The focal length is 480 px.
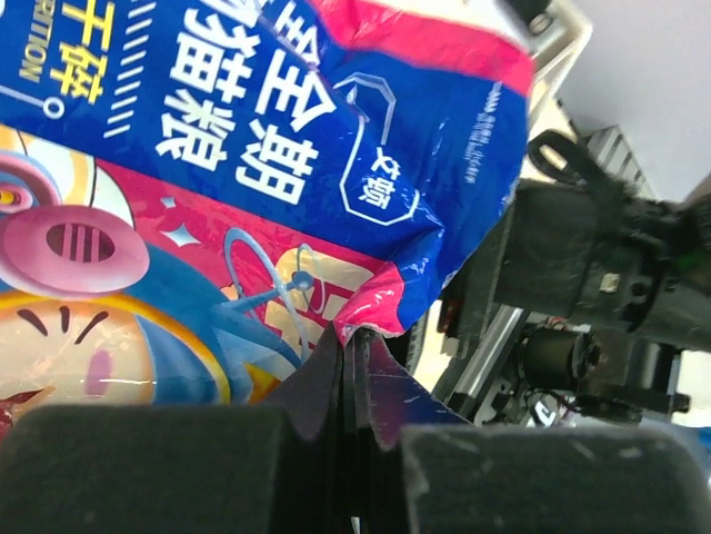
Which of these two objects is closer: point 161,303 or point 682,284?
point 161,303

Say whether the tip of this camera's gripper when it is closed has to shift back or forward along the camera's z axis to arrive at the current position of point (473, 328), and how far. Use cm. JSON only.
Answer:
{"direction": "forward", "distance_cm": 5.1}

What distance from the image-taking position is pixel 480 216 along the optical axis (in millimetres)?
158

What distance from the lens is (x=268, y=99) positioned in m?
0.131

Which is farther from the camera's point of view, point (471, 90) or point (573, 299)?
point (573, 299)

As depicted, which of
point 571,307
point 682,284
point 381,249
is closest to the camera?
point 381,249

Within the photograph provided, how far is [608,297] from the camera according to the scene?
0.616ft

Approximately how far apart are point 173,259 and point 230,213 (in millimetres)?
20

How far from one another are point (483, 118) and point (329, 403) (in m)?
0.108

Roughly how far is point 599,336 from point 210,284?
37.9 centimetres

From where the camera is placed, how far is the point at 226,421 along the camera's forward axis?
0.109ft

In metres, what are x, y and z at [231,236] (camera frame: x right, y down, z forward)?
(-0.036, -0.009, 0.138)

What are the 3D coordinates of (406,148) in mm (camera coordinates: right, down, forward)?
(16, -38, 156)

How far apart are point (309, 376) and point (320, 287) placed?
0.175 feet

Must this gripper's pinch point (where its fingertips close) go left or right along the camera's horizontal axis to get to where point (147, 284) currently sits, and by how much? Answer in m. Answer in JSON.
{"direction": "left", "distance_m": 0.057}

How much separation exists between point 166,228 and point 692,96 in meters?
0.606

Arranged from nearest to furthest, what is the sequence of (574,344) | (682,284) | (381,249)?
(381,249) < (682,284) < (574,344)

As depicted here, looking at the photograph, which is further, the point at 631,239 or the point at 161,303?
the point at 631,239

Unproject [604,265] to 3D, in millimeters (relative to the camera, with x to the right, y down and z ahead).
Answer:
(96, -1, 185)

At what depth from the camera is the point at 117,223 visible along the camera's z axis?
12.9 centimetres

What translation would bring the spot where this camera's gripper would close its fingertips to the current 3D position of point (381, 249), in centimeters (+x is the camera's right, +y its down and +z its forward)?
(0.9, -2.5, 0.0)

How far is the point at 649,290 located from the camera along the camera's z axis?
0.183m

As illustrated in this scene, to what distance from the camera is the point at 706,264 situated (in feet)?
0.496

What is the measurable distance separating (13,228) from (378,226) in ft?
0.322

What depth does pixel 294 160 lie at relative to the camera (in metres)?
0.137

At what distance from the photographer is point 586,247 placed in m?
0.186

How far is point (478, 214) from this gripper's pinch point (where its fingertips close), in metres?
0.056
